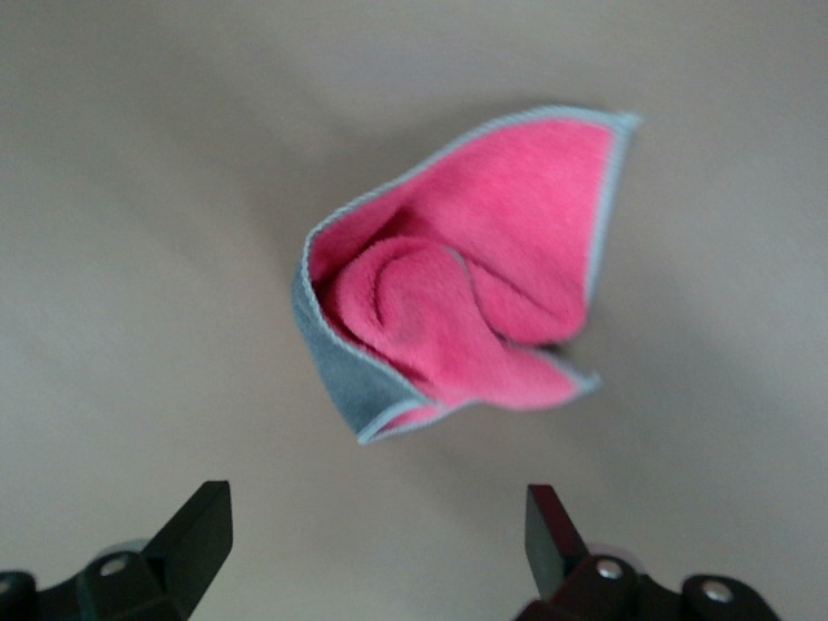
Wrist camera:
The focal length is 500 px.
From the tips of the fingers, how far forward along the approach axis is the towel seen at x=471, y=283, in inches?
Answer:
2.6 in
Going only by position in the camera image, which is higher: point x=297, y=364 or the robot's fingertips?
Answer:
point x=297, y=364
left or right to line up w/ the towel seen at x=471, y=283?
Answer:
right
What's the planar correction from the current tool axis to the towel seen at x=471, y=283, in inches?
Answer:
right: 1.4 in / up: 2.6 in
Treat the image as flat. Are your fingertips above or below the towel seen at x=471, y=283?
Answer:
below
